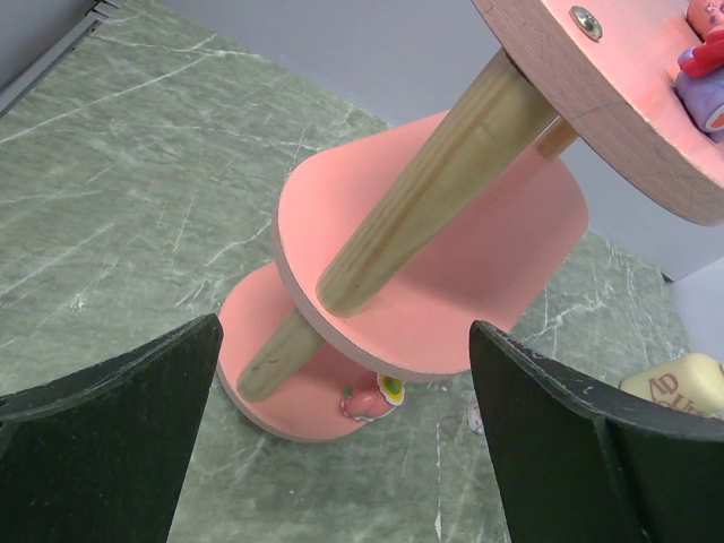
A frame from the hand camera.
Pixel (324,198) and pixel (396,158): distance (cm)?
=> 9.0 cm
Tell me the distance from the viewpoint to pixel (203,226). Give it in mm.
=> 464 mm
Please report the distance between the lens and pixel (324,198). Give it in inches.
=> 11.2 in
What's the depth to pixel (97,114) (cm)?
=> 47.6 cm
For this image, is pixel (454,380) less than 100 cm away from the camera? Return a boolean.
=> true
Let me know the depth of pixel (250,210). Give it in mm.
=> 506 mm
